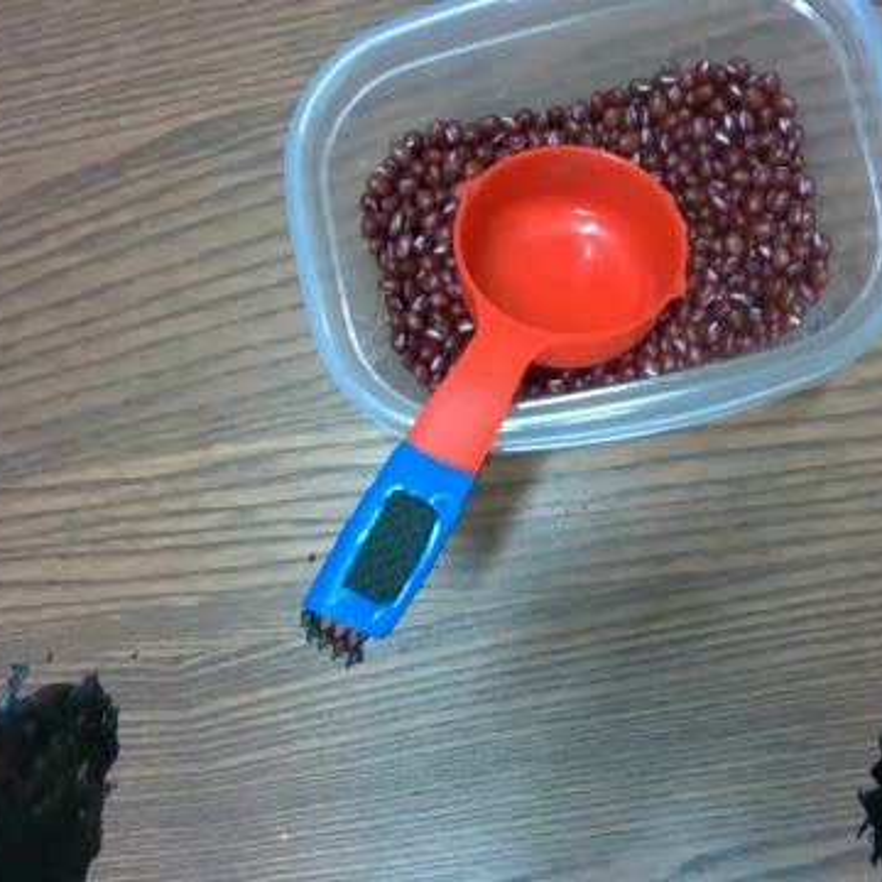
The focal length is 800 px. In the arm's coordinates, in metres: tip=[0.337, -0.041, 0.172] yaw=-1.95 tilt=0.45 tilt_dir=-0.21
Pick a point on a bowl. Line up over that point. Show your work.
Bowl: pixel (471, 60)
Where the gripper would land: (548, 548)
Error right in the image ≈ -0.021 m
Error up in the image ≈ 0.141 m
Image right, in the arm's axes = (cos(yaw), sin(yaw)) = (cos(-1.95), sin(-1.95)) = (-0.370, -0.929)
Image up, in the arm's axes = (-sin(yaw), cos(yaw)) = (0.929, -0.370)
Move = error right × image right + error up × image up = -0.021 × (-0.370, -0.929) + 0.141 × (0.929, -0.370) = (0.139, -0.033) m
New position = tip + move = (0.337, -0.041) + (0.139, -0.033) = (0.476, -0.074) m
Length of the move = √(0.139² + (-0.033)²) = 0.143 m
Lined up before moving (within 0.02 m)? 0.143 ≥ 0.02, so no
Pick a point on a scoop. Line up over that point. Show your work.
Scoop: pixel (569, 231)
Where the gripper would land: (548, 548)
Error right in the image ≈ 0.007 m
Error up in the image ≈ 0.100 m
Image right, in the arm's axes = (cos(yaw), sin(yaw)) = (cos(-1.95), sin(-1.95)) = (-0.370, -0.929)
Image up, in the arm's axes = (-sin(yaw), cos(yaw)) = (0.929, -0.370)
Move = error right × image right + error up × image up = 0.007 × (-0.370, -0.929) + 0.100 × (0.929, -0.370) = (0.090, -0.044) m
New position = tip + move = (0.337, -0.041) + (0.090, -0.044) = (0.427, -0.085) m
Length of the move = √(0.090² + (-0.044)²) = 0.100 m
Lined up before moving (within 0.02 m)? 0.100 ≥ 0.02, so no
